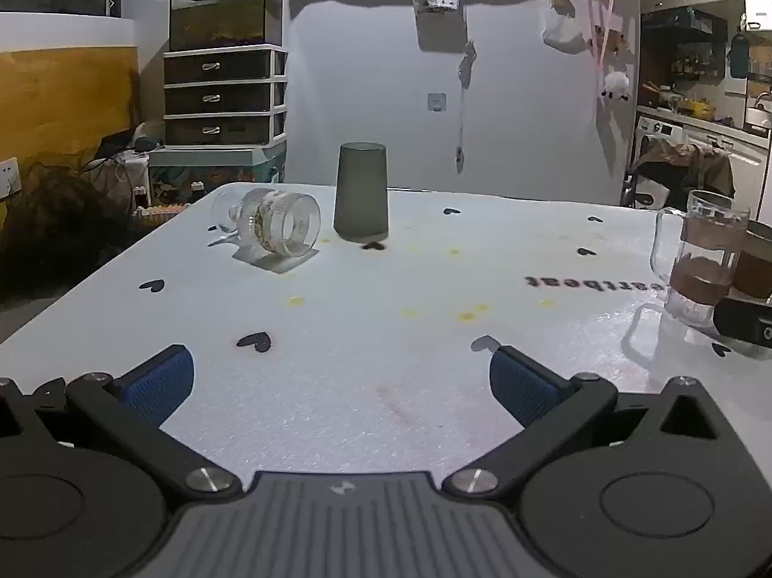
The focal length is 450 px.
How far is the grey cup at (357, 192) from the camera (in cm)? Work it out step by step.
Real span ≈ 6.9 cm
Opposite edges: (336, 191), (388, 195)
Span in the image = √((388 - 336)² + (195 - 191)²) = 52 px
Distance = focal length · real span / span in the image = 450 · 6.9 / 52 = 59.7 cm
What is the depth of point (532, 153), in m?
1.301
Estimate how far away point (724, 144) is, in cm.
177.1
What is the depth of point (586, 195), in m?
1.314
